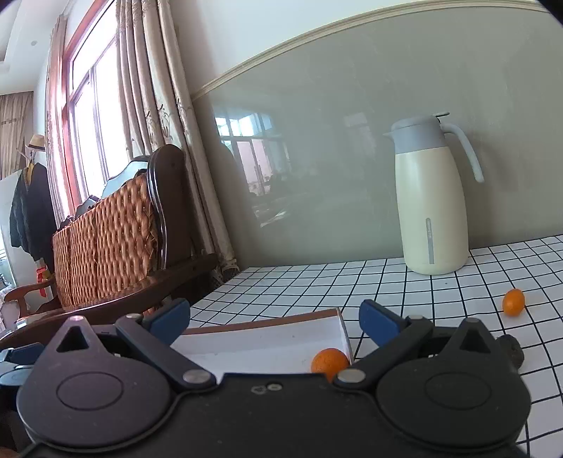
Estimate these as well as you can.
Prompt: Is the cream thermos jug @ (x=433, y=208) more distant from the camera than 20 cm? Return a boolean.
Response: True

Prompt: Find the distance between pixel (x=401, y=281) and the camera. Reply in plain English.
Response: Estimated at 42.5 cm.

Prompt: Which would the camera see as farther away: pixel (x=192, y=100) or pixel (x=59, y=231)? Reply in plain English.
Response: Pixel (x=59, y=231) is farther.

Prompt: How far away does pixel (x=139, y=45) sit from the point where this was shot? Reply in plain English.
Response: Its depth is about 66.1 cm.

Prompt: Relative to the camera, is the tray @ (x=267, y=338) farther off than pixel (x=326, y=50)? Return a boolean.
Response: False

